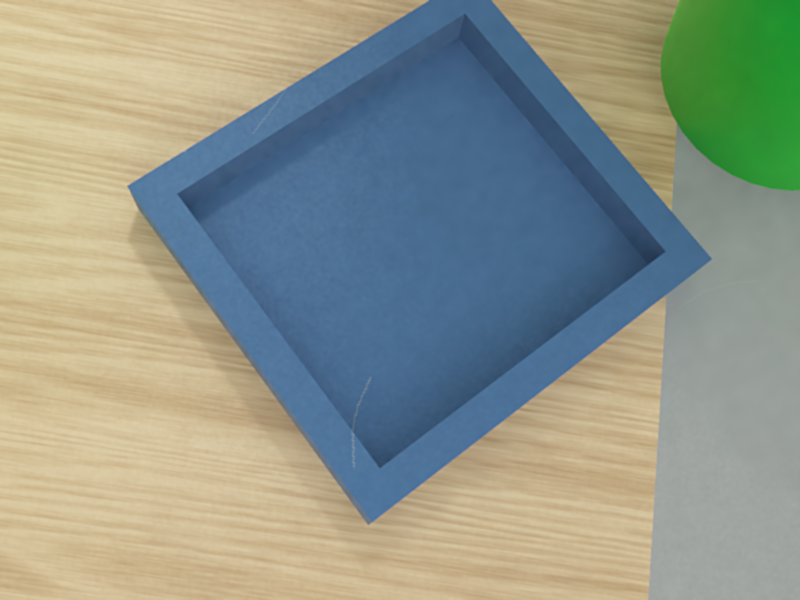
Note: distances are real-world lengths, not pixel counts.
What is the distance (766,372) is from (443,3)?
120 mm

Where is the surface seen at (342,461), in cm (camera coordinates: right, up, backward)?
(-1.2, -3.4, -19.4)

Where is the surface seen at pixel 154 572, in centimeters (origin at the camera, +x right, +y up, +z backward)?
(-5.3, -5.8, -19.7)

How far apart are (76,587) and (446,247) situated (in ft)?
0.366

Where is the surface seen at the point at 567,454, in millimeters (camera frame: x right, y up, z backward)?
(39, -36, -213)

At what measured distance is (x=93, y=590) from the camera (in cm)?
19.5

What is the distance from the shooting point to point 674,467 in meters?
0.215

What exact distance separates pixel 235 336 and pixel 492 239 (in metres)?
0.066

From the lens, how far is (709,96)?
21.6 cm

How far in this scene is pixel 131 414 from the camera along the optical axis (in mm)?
206

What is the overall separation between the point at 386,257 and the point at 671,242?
0.067 meters

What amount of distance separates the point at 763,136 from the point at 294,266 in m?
0.113

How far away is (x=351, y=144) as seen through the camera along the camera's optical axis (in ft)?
0.742

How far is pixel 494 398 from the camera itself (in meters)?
0.201

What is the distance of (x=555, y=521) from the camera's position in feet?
0.683

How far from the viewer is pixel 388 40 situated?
0.223m

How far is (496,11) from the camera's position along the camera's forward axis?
228 mm

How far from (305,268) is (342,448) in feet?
0.149
